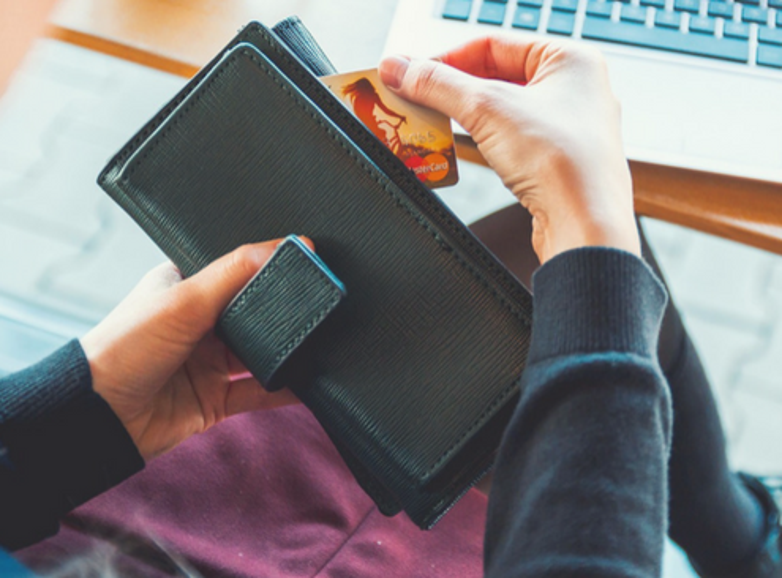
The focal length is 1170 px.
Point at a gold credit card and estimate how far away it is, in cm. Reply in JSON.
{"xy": [400, 125], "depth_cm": 51.7}
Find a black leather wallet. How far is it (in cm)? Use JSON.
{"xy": [379, 278], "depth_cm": 47.6}
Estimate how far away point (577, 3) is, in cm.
56.3
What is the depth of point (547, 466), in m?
0.43
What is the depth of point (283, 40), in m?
0.50
